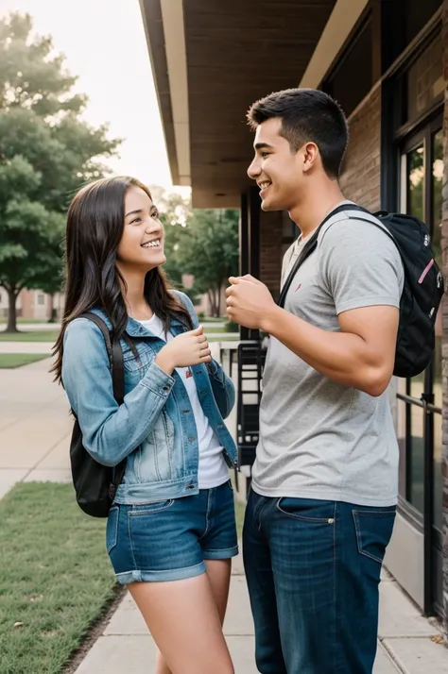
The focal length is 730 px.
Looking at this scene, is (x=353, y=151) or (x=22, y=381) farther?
(x=22, y=381)

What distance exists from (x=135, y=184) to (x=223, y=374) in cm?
67

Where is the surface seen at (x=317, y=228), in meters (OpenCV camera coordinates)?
(0.24, -0.27, 1.85)

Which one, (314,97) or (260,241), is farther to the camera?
(260,241)

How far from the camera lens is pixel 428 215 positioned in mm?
4137

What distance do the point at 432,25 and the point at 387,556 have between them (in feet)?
10.3

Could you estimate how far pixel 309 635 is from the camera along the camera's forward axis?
1.78 m

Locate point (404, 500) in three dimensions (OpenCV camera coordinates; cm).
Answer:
(115, 104, 465)

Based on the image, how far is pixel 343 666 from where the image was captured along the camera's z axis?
1782 millimetres

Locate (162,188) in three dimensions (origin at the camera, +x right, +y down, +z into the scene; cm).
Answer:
(-623, -1499, 7369)

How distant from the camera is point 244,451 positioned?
609cm

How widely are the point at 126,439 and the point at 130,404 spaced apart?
9cm

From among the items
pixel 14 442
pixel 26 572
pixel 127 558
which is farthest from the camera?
pixel 14 442

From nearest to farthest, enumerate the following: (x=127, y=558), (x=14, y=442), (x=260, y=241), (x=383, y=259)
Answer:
(x=383, y=259)
(x=127, y=558)
(x=14, y=442)
(x=260, y=241)

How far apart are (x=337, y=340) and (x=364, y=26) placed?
4.41 metres

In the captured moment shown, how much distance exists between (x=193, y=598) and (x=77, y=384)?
2.17 feet

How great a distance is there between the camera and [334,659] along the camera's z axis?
1.78 metres

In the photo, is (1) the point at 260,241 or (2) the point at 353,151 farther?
(1) the point at 260,241

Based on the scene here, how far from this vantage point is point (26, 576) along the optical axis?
450cm

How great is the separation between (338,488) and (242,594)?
110 inches

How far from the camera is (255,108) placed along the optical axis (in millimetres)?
1924

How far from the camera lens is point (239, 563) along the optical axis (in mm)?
4848

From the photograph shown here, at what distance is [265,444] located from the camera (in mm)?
1909
